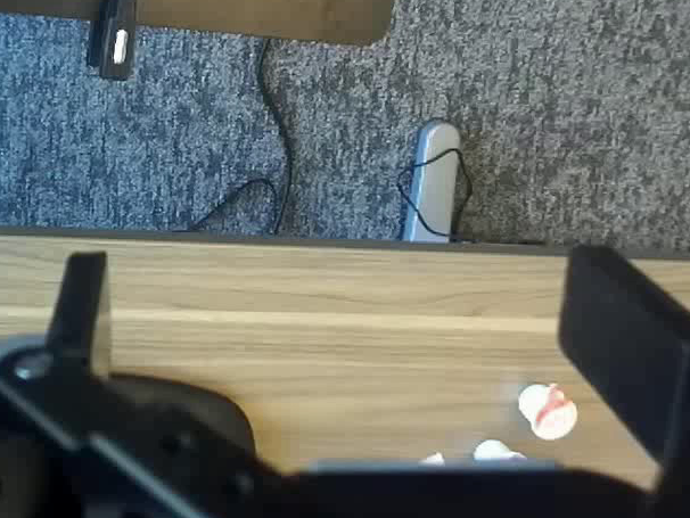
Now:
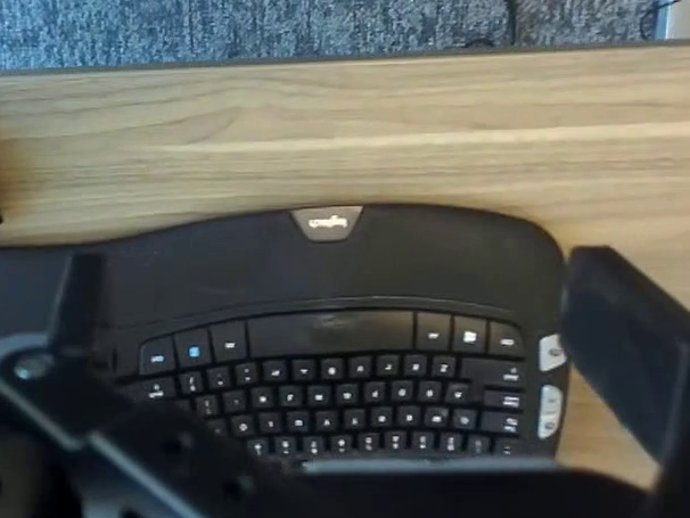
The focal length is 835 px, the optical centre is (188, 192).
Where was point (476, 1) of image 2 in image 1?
[259, 144]
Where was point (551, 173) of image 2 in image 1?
[245, 352]
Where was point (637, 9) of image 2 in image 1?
[396, 165]
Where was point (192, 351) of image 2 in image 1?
out of view
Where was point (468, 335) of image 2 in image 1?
hidden
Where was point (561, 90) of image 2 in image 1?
[255, 279]
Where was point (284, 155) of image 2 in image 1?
out of view
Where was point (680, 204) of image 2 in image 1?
[356, 385]
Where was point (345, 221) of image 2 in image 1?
hidden
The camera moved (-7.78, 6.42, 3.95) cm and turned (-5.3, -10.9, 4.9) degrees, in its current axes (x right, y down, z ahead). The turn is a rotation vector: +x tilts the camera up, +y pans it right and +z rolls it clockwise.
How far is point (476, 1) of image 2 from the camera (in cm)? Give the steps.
In image 1: (259, 144)
Lens distortion: small
Corrected for the turn = (259, 144) rotated by (5.3, 10.9, -4.9) degrees = (417, 49)
Disparity in x = 417 − 476 = -59 px
Pixels from centre = 417 − 188 = 229 px
Depth = (focal length × move right − pixels from centre × move ahead) ÷ disparity = (835 × (-7.78) − 229 × 3.95) ÷ (-59) = (-6496.3 − 904.55) ÷ (-59) = -7400.85 ÷ (-59) = 125.4 cm
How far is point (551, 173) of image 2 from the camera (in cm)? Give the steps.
In image 1: (245, 352)
Lens distortion: small
Corrected for the turn = (245, 352) rotated by (5.3, 10.9, -4.9) degrees = (417, 264)
Disparity in x = 417 − 551 = -134 px
Pixels from centre = 417 − 188 = 229 px
Depth = (focal length × move right − pixels from centre × move ahead) ÷ disparity = (835 × (-7.78) − 229 × 3.95) ÷ (-134) = (-6496.3 − 904.55) ÷ (-134) = -7400.85 ÷ (-134) = 55.2 cm
